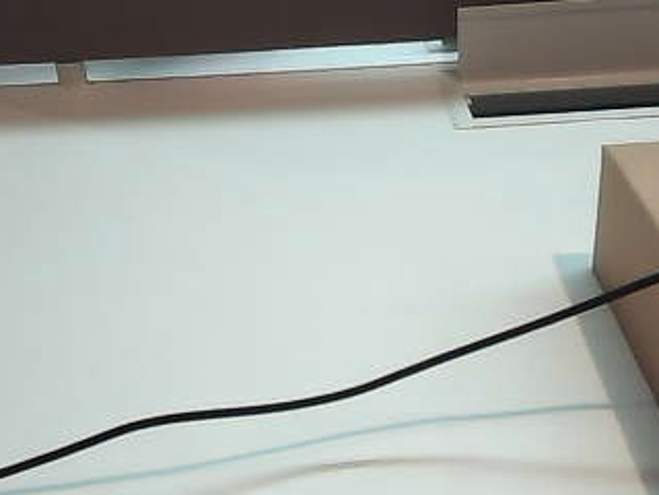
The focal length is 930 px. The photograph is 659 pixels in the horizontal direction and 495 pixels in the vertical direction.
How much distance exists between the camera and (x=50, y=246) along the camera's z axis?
1.719 feet

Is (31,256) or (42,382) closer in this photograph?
(42,382)

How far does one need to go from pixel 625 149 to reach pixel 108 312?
255 mm

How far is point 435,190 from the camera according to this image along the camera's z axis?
559mm

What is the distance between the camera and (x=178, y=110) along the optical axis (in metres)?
0.716

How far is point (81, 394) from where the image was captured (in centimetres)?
39.4

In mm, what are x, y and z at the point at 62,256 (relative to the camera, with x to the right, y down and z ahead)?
(-145, 5, 510)

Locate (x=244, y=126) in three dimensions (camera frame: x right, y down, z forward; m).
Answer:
(-0.061, -0.086, 0.675)

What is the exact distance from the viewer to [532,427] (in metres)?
0.355

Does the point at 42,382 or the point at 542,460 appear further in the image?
the point at 42,382

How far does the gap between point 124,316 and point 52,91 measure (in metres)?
0.389

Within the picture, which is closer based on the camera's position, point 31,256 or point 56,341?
point 56,341

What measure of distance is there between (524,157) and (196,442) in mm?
319

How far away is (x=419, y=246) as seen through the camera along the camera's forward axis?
49.7 centimetres

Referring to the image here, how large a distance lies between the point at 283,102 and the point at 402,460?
1.404 ft

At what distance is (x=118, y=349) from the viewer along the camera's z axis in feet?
1.392

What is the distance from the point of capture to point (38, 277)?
0.491 metres

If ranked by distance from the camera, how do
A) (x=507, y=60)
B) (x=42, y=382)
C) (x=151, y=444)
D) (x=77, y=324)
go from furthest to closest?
(x=507, y=60), (x=77, y=324), (x=42, y=382), (x=151, y=444)

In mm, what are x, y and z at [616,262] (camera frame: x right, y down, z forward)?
(128, 7, 415)

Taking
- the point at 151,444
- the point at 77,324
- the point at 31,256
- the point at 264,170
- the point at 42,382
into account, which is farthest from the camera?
the point at 264,170

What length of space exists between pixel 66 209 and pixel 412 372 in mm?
280

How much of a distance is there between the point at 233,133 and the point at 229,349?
0.918 feet

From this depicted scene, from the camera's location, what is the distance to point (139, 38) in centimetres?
76.9
